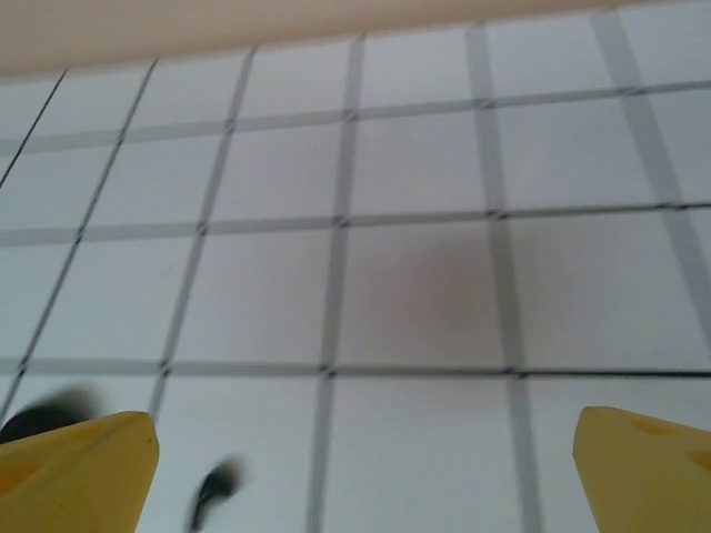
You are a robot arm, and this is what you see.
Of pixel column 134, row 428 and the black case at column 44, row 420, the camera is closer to pixel column 134, row 428.
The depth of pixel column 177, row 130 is 36.5 cm.
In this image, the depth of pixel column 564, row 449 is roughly 20.5 cm.
